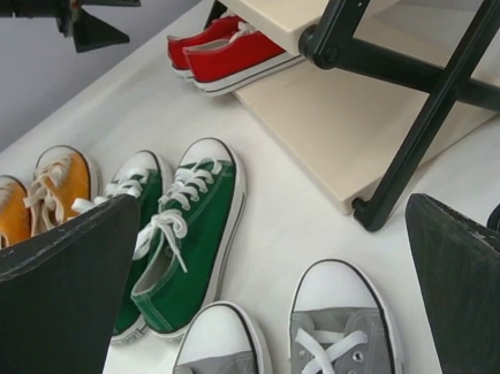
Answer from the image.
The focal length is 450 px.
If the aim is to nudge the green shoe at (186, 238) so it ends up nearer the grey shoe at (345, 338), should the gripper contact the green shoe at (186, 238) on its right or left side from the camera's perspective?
left

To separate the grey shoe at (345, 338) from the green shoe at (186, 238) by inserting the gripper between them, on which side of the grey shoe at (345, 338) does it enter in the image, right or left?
left

